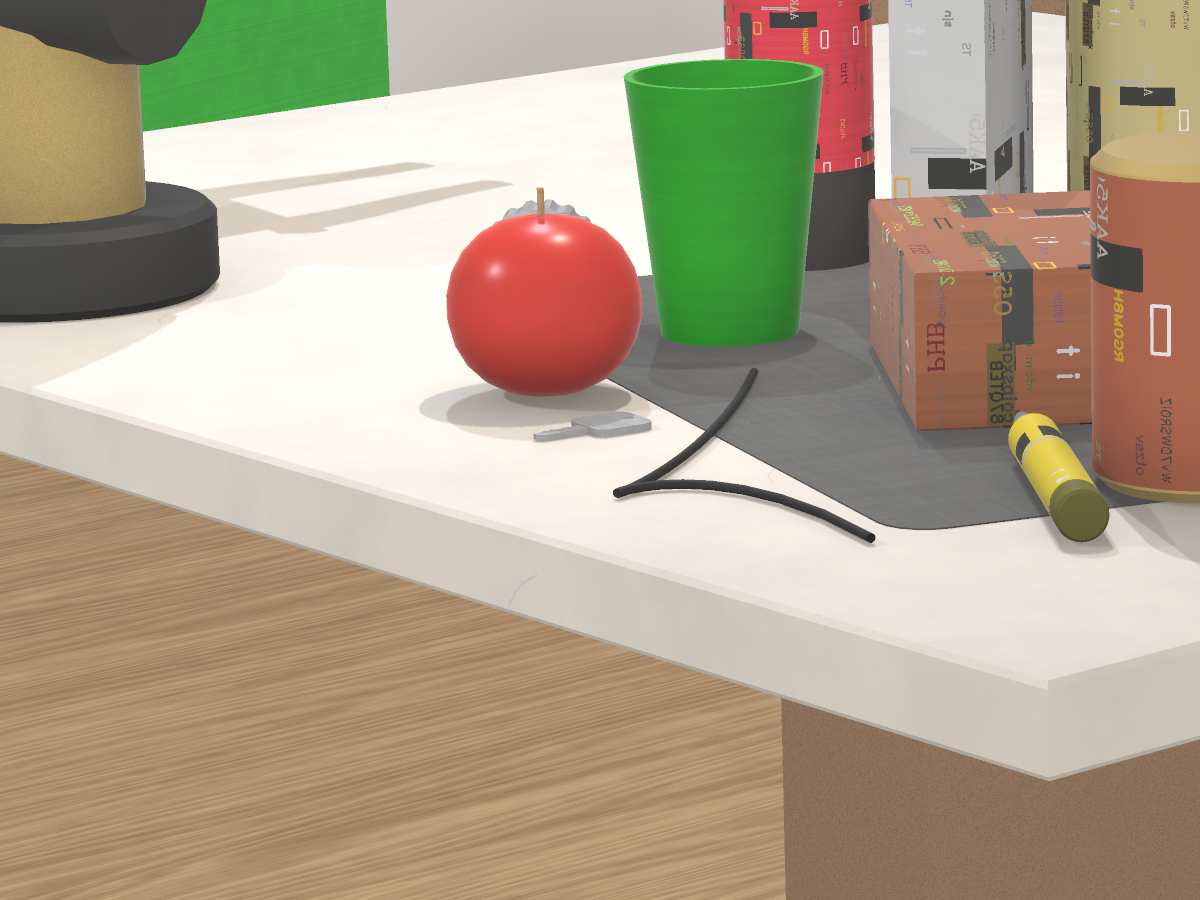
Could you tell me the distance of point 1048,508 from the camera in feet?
4.894

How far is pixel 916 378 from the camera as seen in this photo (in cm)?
163.1

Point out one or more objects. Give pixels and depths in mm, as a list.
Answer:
- key (600, 426): 1648 mm
- cup (726, 193): 1764 mm

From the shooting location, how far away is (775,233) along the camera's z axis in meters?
1.774

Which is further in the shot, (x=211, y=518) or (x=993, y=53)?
(x=993, y=53)

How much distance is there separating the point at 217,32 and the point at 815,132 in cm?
536.5

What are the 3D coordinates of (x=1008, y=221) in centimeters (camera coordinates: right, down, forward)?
(14.7, -8.2, 171.2)

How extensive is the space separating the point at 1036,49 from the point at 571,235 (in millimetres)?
859

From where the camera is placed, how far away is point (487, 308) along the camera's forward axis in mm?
1678

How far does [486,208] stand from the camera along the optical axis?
2.089 m

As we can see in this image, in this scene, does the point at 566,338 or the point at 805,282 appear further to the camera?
the point at 805,282

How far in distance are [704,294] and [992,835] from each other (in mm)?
1326

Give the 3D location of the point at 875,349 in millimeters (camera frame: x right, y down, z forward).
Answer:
(102, -37, 1761)

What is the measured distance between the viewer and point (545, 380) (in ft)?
5.530

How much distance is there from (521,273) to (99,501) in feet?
13.015

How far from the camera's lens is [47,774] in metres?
4.525

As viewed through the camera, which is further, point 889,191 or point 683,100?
point 889,191

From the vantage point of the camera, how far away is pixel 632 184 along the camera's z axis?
213.7cm
